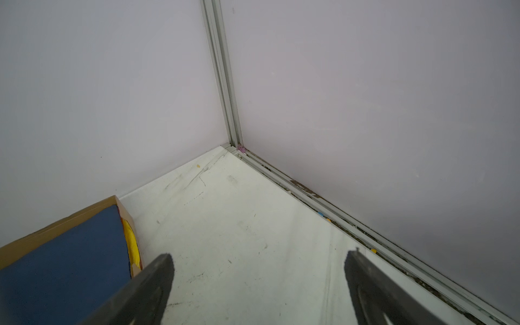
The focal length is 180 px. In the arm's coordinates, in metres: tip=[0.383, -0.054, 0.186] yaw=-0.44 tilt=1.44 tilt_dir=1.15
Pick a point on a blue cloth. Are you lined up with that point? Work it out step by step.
Blue cloth: pixel (65, 278)
Going straight down, the gripper lands: below the picture
Gap right in the picture ~ -0.256 m
Gap up in the picture ~ 0.061 m
Picture right, in the arm's axes = (cos(yaw), sin(yaw)) = (cos(-0.44), sin(-0.44)) = (0.905, -0.426)
Picture up, in the arm's axes = (-sin(yaw), cos(yaw)) = (0.426, 0.905)
Move = gap right * picture right + gap up * picture up = -0.256 * (0.905, -0.426) + 0.061 * (0.426, 0.905) = (-0.206, 0.164) m
New position = tip + move = (0.383, -0.054) + (-0.206, 0.164) = (0.177, 0.110) m
Distance to move = sqrt((-0.206)**2 + 0.164**2) = 0.263 m
Lined up (within 0.02 m)? 0.263 >= 0.02, so no
